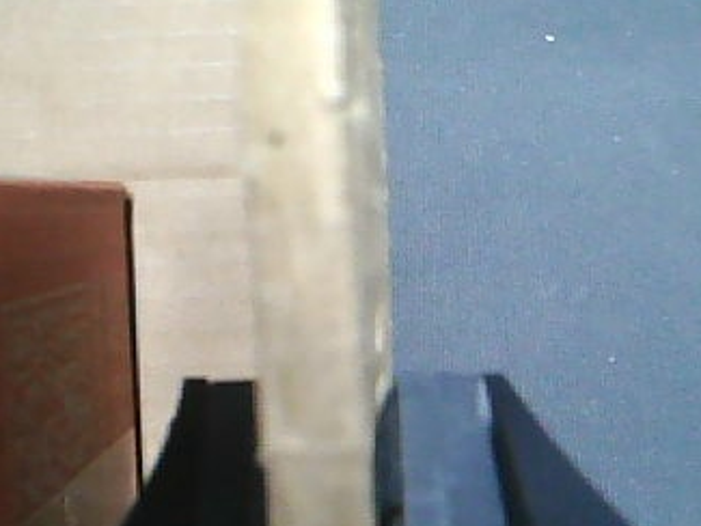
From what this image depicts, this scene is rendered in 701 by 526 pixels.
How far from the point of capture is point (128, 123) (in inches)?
10.49

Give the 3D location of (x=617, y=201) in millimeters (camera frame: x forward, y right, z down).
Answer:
(630, 158, -36)

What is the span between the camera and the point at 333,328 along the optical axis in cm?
7.0

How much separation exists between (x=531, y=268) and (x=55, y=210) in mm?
417

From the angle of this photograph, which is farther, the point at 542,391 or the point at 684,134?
the point at 684,134

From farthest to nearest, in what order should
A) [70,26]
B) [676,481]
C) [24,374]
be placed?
[676,481], [70,26], [24,374]

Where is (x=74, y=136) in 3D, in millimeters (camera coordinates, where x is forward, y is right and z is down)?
(266, -70, -32)

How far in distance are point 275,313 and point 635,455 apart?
48.1 centimetres

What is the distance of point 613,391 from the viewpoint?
54.0 centimetres

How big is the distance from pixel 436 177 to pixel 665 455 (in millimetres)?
194

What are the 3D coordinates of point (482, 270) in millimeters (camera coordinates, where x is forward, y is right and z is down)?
(577, 71, 4)

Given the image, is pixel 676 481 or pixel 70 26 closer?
pixel 70 26

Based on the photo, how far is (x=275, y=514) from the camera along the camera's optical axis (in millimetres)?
72

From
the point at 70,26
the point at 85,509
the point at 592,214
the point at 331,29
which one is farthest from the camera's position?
the point at 592,214

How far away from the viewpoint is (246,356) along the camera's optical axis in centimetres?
26.5

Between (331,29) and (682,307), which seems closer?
(331,29)

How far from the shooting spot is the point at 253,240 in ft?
0.23

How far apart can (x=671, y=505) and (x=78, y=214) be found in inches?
14.70

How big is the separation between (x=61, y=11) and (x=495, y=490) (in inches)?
8.27

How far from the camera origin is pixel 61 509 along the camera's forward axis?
190 mm

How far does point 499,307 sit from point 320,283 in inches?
19.88

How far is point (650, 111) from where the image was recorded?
0.63 m

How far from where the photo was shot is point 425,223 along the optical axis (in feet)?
1.94
